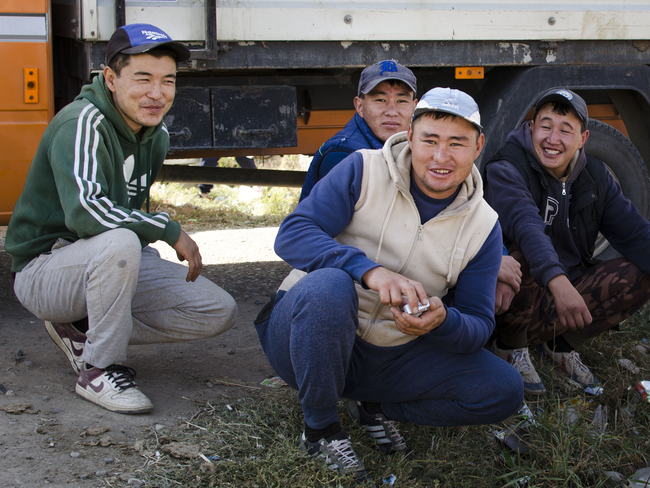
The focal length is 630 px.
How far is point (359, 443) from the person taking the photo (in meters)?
2.22

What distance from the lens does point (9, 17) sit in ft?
9.73

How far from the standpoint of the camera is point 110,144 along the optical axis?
2.43 metres

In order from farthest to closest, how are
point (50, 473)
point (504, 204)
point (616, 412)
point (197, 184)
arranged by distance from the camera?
point (197, 184) > point (504, 204) > point (616, 412) > point (50, 473)

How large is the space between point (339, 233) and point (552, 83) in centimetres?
212

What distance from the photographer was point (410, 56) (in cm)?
342

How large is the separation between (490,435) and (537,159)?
128 cm

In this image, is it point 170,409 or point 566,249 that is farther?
point 566,249

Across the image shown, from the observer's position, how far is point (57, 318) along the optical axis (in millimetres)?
2498

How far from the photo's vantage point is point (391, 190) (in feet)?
6.92

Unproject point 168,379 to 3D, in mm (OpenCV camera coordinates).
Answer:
(-676, 584, 2742)

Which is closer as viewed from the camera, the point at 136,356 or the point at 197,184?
the point at 136,356

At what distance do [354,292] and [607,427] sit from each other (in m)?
1.21

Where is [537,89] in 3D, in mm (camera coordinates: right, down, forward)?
(1206, -874, 3590)

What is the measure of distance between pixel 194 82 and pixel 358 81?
38.8 inches

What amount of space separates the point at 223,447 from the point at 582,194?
1.96 meters

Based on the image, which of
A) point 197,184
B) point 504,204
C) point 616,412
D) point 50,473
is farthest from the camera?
point 197,184

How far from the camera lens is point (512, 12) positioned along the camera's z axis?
349 cm

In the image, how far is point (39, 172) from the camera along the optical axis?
244cm

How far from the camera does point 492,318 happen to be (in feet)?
6.97

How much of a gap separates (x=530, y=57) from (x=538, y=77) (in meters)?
0.12

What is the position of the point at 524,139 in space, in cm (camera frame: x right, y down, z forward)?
(94, -49, 297)

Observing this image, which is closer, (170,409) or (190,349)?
(170,409)
